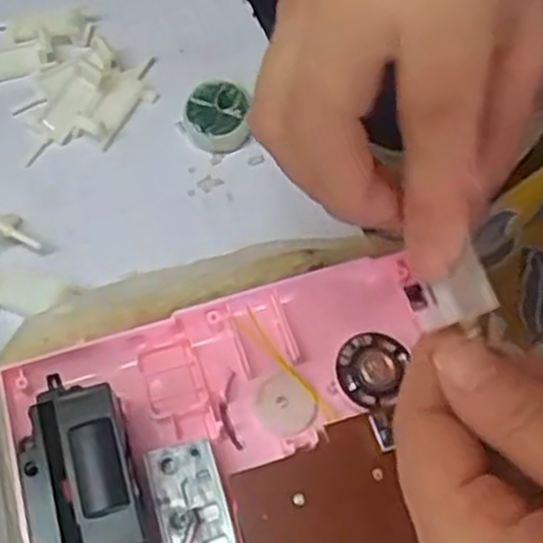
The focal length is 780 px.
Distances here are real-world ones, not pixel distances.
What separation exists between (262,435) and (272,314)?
4.4 cm

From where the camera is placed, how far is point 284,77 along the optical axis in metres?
0.214

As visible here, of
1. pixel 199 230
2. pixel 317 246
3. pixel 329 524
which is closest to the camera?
pixel 329 524

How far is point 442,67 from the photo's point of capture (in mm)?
202

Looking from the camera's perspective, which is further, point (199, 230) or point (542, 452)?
point (199, 230)

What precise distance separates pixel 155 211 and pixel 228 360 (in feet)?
0.298

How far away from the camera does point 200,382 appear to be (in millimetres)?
302

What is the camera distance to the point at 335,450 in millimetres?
287

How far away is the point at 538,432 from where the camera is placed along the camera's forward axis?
203 mm

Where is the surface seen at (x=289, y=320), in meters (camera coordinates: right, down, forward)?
(0.006, 0.018, 0.309)

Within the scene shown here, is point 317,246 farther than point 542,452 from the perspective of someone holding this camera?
Yes

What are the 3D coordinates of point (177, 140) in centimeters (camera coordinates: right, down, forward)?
(-4.6, -6.4, 37.6)

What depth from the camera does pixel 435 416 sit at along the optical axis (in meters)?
0.223

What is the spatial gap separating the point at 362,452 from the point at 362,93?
0.136 metres

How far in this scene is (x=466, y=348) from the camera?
0.219 metres

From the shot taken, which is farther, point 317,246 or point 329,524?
point 317,246

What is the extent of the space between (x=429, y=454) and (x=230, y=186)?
7.21 inches

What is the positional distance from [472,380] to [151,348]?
0.129m

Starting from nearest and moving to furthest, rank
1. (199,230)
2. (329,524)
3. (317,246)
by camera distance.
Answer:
(329,524), (317,246), (199,230)

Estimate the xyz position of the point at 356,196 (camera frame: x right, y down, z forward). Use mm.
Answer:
(23, -21, 214)

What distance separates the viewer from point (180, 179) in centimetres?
36.9

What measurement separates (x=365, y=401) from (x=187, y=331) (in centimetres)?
7.0

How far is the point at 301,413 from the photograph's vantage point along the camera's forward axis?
300 millimetres
